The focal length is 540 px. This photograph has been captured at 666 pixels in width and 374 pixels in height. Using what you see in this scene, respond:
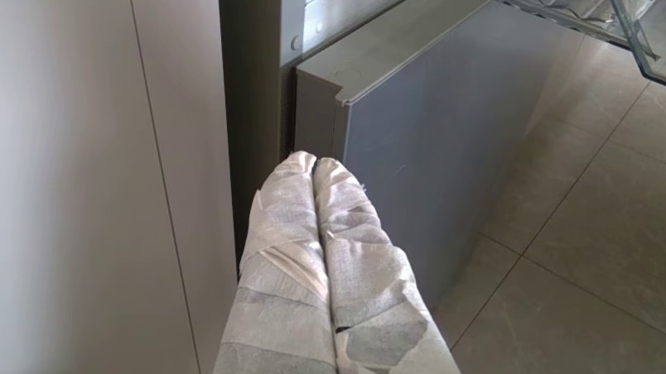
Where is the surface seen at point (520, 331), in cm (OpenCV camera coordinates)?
(39.4, 31.0, 120.7)

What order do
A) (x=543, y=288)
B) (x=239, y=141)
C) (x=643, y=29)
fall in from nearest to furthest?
(x=643, y=29) < (x=239, y=141) < (x=543, y=288)

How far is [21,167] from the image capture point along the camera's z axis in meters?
0.289

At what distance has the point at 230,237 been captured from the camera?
52.2cm

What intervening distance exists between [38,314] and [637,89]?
1913 mm

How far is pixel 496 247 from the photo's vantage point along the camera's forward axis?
4.445 feet

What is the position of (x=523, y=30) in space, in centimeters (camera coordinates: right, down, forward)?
(20.8, -17.5, 64.2)

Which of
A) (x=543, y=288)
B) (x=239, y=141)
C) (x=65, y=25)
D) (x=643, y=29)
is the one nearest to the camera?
(x=65, y=25)

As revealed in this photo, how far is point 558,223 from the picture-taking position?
4.682 feet

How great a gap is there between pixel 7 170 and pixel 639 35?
390mm

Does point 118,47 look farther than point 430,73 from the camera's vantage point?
No

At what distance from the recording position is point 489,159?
0.834 meters

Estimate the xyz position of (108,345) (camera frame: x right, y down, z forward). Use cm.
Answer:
(-19.0, 13.4, 43.5)

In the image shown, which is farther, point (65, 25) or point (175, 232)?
point (175, 232)

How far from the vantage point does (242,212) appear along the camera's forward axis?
0.538 meters

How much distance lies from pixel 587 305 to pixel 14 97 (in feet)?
4.183

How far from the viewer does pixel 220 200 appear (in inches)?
18.72

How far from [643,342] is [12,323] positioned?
1.257m

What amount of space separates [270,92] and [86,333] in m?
0.241

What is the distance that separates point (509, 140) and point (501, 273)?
52.3cm

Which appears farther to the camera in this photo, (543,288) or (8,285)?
(543,288)

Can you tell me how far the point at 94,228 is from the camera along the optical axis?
14.15 inches

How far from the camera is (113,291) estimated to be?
0.408 m
